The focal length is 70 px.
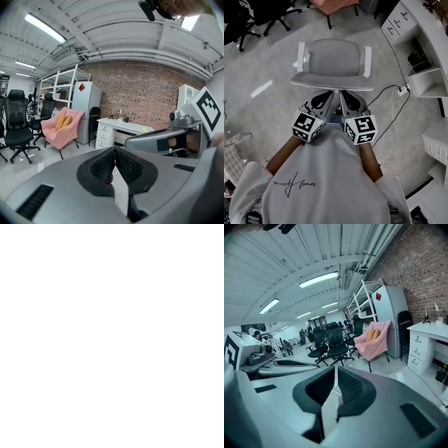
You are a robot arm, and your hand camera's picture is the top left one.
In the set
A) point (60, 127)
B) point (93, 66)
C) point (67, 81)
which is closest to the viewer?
point (60, 127)

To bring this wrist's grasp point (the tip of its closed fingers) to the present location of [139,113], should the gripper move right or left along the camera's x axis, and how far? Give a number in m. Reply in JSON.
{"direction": "right", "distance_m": 0.698}

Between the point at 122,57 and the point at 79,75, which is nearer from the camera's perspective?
the point at 122,57

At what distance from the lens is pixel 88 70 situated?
83.74 inches

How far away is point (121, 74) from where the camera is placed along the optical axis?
174.7 cm

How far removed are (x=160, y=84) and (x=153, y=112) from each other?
0.779 m

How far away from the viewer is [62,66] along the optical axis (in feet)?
7.867

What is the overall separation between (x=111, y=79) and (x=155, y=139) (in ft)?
6.739

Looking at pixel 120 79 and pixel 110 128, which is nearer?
pixel 110 128

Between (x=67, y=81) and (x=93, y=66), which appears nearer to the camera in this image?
(x=93, y=66)

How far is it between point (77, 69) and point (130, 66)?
149.8 cm

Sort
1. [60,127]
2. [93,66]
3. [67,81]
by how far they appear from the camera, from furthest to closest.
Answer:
[67,81] → [93,66] → [60,127]

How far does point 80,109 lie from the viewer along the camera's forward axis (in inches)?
57.22

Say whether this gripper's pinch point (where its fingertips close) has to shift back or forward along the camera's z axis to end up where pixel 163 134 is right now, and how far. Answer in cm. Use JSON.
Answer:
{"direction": "back", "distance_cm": 3.0}

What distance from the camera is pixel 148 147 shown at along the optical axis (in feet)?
0.284

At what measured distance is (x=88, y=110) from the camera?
142.5 centimetres

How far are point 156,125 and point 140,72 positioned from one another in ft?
4.855

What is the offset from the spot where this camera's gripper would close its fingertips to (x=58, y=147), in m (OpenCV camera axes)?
(-0.951, 0.562, 0.768)

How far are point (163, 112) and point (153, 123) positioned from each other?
1.270ft

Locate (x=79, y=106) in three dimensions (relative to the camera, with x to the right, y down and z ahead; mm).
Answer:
(-751, -139, 1455)

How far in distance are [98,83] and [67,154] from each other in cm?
205.2

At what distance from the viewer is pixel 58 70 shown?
105.17 inches

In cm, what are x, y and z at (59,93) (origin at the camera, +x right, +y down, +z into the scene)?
(-199.0, -69.5, 209.9)

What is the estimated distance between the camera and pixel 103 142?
1.358 meters

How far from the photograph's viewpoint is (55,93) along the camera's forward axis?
1887mm

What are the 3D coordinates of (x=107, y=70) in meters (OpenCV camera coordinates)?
(-0.134, -1.288, 1.883)

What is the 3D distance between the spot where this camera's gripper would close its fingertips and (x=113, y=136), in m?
1.494
